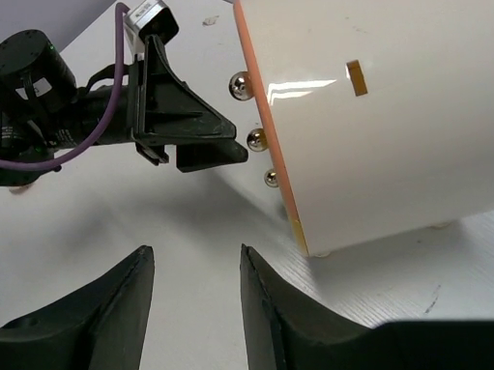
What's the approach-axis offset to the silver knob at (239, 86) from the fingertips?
Approx. 7.2 inches.

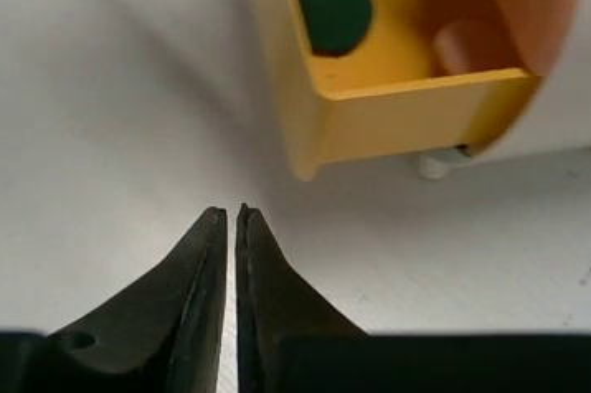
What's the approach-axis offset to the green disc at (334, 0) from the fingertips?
Approx. 7.9 inches.

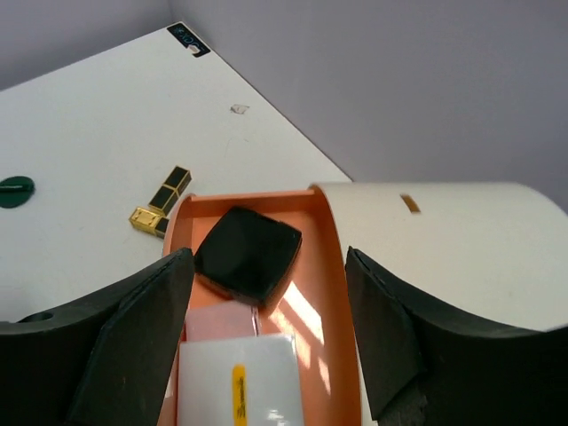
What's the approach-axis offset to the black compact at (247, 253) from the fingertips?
Approx. 2.3 inches.

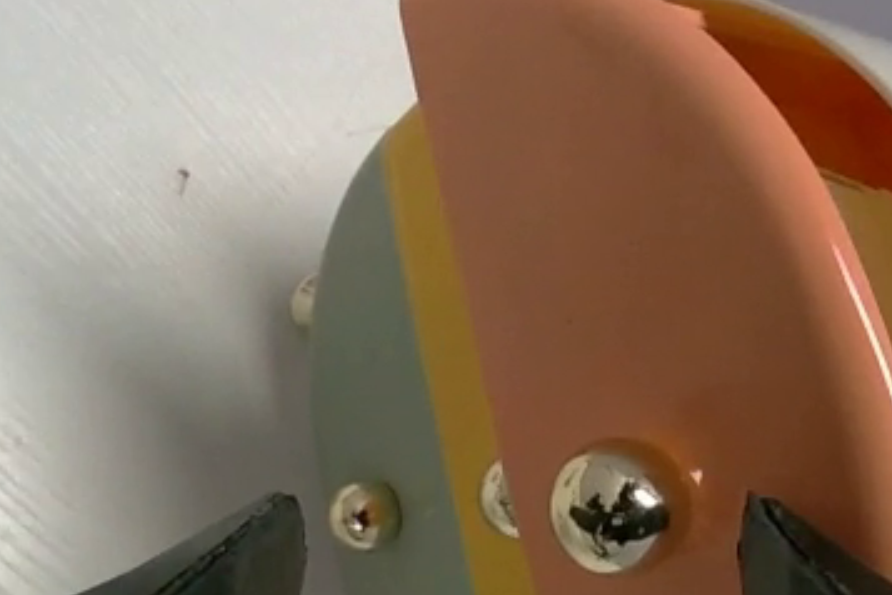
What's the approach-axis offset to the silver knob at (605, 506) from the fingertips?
Approx. 0.2 inches.

